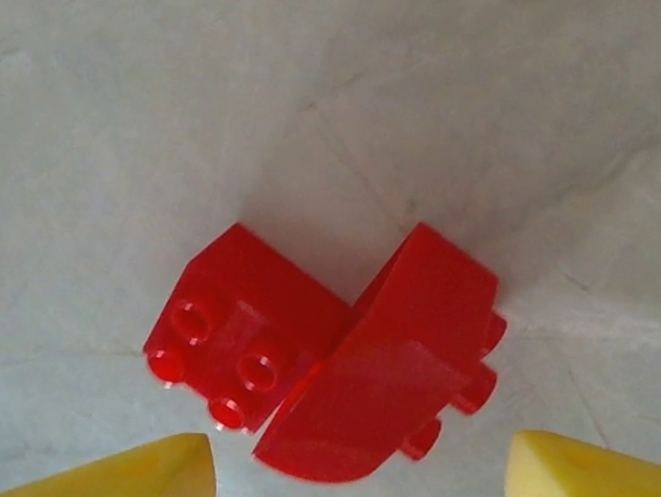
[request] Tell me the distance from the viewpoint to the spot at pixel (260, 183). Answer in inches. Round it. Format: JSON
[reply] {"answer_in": 5}
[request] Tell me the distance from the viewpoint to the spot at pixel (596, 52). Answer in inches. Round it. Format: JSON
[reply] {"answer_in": 4}
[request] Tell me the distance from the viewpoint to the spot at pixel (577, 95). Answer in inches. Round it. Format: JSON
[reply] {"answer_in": 4}
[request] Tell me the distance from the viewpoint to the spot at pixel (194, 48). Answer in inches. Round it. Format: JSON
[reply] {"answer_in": 4}
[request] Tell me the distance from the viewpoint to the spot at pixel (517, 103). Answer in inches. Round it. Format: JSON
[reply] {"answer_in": 4}
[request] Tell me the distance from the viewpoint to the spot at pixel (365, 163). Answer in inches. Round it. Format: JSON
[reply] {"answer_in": 4}
